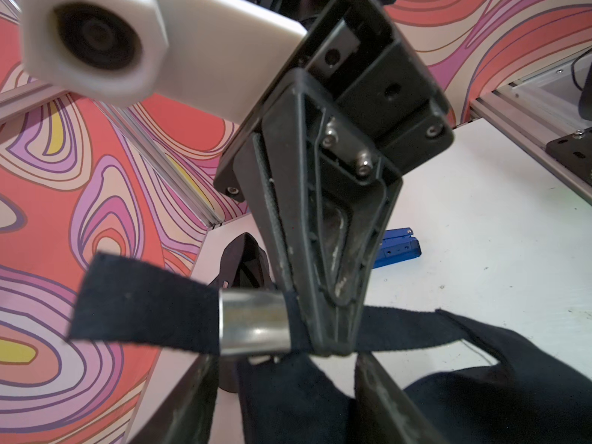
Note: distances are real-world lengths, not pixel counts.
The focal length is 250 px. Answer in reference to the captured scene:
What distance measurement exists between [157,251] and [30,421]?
13.13 inches

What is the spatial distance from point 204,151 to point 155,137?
0.425 ft

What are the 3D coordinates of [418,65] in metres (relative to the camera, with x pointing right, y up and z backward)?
(0.044, 0.053, -0.092)

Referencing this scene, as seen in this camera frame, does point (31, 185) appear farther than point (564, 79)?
No

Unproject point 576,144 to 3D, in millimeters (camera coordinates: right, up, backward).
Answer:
(392, 102, -372)

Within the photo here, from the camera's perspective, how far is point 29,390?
0.351 metres

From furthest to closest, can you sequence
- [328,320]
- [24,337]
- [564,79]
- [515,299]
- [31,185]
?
[564,79]
[31,185]
[24,337]
[515,299]
[328,320]

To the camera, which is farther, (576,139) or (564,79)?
(564,79)

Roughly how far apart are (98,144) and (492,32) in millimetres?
837

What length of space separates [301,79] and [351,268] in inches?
2.54

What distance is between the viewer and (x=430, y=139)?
106 millimetres

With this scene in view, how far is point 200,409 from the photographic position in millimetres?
77

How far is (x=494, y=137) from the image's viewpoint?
0.466 m

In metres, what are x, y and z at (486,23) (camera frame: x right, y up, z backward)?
(0.348, 0.342, -0.476)

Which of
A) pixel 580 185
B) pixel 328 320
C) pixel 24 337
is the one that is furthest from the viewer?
pixel 24 337

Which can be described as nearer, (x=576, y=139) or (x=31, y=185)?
(x=576, y=139)

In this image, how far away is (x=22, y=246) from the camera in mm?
387

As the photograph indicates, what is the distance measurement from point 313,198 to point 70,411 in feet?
1.810

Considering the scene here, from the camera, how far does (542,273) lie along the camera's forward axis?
0.298 meters

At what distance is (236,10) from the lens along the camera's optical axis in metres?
0.084

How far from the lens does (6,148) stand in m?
0.402

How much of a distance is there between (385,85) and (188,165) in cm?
69.4

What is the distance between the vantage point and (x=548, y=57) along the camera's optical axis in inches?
20.01
